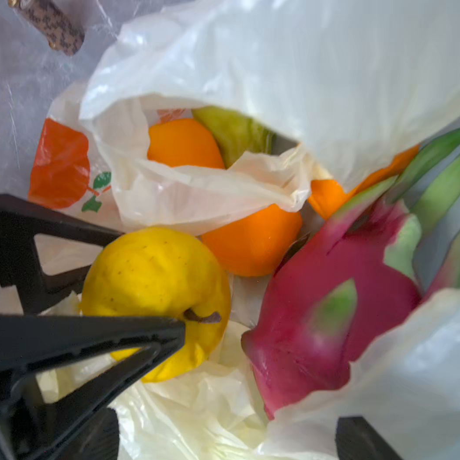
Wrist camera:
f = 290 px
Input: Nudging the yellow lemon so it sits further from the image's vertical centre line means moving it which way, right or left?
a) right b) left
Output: b)
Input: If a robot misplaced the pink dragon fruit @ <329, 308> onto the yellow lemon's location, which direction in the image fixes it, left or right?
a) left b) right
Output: b)
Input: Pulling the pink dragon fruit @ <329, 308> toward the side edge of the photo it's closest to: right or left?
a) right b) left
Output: a)
